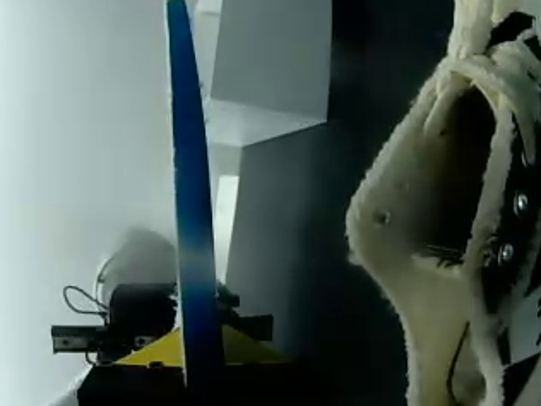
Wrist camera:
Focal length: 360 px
Is it more than 300 cm from the camera to the point at (86, 257)?
1: Yes 2: No
Answer:
2
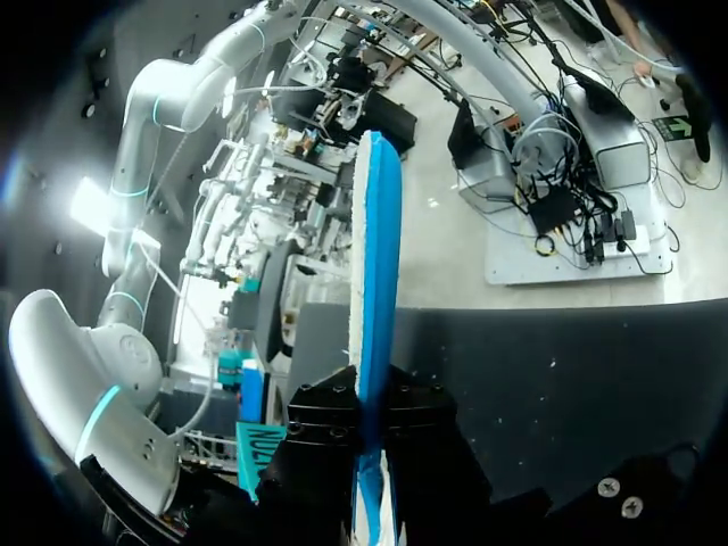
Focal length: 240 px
Is it more than 50 cm from the camera to the point at (455, 232)?
1: No 2: Yes
Answer:
2
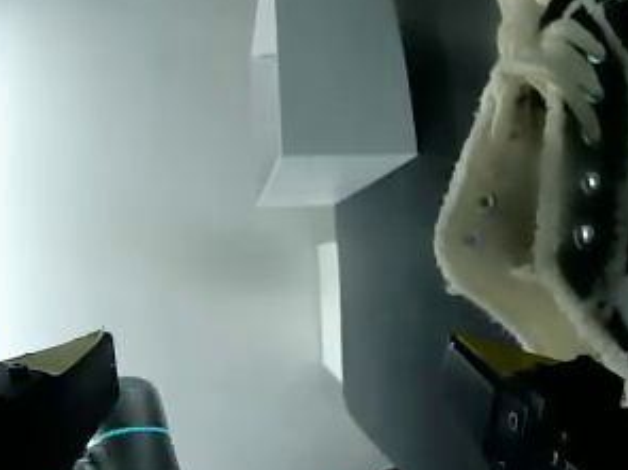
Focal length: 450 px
Is it more than 80 cm from the camera to the point at (275, 277)?
1: No 2: Yes
Answer:
2
